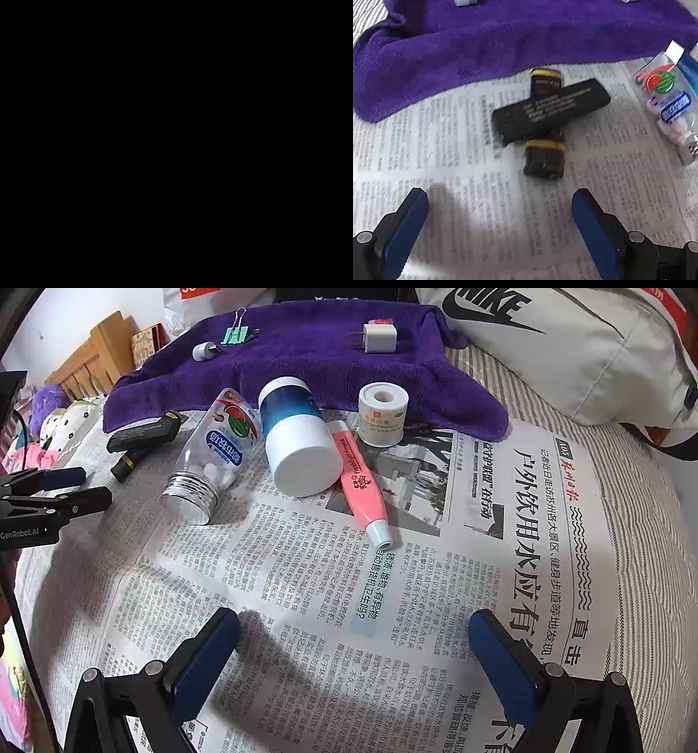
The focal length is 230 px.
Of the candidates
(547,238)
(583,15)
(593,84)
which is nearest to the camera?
(547,238)

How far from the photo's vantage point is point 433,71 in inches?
5.32

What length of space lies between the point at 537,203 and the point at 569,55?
11.0 centimetres

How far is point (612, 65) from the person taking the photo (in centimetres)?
17.6

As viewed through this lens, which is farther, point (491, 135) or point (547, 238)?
point (491, 135)

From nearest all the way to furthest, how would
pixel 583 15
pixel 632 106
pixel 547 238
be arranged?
1. pixel 547 238
2. pixel 632 106
3. pixel 583 15

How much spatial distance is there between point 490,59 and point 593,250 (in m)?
0.128

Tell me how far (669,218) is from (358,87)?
0.729 ft

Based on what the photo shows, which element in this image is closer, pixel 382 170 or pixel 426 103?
pixel 382 170

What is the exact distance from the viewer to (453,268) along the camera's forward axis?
3.87 inches

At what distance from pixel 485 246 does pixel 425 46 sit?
12.3cm

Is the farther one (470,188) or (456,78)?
(456,78)

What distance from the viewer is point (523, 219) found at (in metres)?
0.115

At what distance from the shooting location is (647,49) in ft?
0.570

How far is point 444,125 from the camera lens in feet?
0.452

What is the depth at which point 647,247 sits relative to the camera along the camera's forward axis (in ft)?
0.220

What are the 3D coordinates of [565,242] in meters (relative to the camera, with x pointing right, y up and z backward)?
(0.022, -0.055, -0.110)

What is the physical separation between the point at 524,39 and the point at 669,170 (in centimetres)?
13.6

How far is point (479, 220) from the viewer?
0.113 metres

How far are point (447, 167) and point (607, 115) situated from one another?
4.43 inches

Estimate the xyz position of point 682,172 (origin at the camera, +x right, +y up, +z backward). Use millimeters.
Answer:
(117, -25, -135)

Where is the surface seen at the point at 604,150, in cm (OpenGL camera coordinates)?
(5.2, -0.7, -14.0)

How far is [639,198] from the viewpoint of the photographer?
0.410ft
